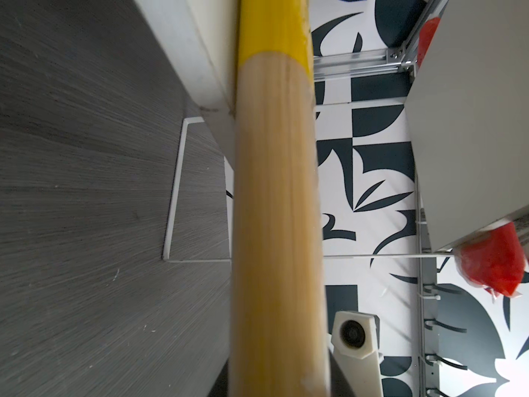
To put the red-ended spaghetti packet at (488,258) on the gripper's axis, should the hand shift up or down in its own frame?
To aim directly at the red-ended spaghetti packet at (488,258), the end effector must shift, in its own frame, down.

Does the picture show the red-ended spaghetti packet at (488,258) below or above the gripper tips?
In the picture, the red-ended spaghetti packet at (488,258) is above the gripper tips.

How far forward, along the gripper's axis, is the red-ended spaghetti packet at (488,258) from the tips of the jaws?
The red-ended spaghetti packet at (488,258) is 10.8 centimetres ahead.

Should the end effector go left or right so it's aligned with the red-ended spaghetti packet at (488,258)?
Confirmed: right.

